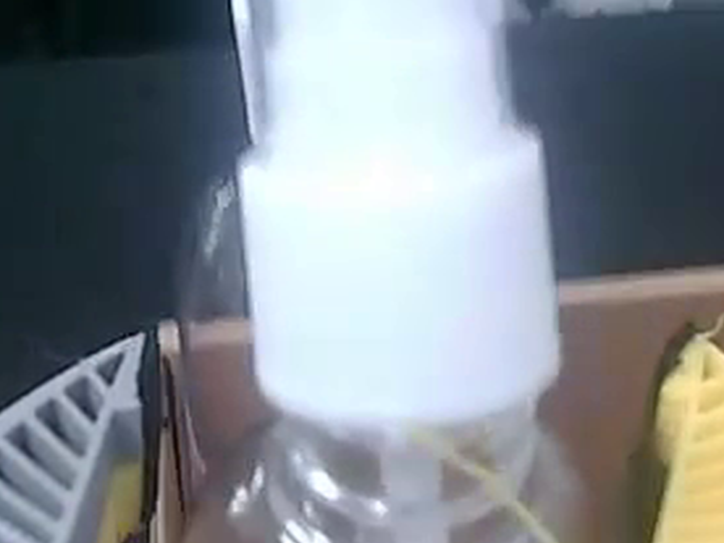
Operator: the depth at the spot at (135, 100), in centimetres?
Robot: Approximately 35.4 cm.
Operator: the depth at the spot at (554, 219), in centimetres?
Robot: Approximately 31.8 cm.
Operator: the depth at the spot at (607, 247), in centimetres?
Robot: Approximately 31.1 cm.
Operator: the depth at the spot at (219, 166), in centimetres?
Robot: Approximately 32.9 cm.
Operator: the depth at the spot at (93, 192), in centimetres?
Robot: Approximately 31.6 cm.
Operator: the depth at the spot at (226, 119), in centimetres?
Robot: Approximately 34.9 cm.
